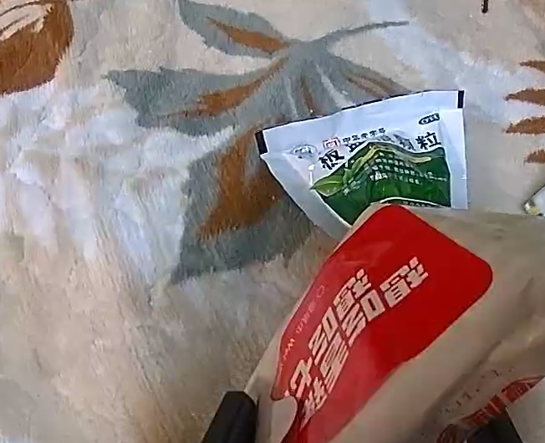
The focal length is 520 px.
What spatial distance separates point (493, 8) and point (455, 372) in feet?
0.839

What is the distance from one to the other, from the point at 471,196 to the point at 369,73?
75 millimetres

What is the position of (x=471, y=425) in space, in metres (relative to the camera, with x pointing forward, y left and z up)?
(0.079, -0.034, -0.035)

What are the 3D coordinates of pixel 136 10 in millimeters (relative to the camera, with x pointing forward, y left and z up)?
(242, 72, 107)

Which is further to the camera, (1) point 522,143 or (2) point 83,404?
(1) point 522,143

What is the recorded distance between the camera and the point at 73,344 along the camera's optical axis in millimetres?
154

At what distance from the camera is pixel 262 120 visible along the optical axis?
204 millimetres

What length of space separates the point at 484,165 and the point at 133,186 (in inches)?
5.63

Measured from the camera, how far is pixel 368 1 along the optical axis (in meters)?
0.257

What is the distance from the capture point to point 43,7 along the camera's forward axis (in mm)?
230

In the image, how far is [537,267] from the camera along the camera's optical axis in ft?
0.242

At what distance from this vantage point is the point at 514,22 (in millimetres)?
254

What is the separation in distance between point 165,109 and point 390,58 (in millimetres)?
108

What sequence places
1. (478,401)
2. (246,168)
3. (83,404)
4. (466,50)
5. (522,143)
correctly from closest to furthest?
(478,401)
(83,404)
(246,168)
(522,143)
(466,50)

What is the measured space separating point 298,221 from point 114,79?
0.107 metres

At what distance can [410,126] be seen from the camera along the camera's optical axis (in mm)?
194

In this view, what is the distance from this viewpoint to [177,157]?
192 mm

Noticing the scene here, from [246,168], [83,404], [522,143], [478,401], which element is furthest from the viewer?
[522,143]

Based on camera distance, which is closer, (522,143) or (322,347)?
(322,347)

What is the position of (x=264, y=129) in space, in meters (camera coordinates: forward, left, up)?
(0.201, 0.004, 0.036)

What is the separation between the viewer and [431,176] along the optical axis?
0.185m

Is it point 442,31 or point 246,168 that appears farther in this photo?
point 442,31
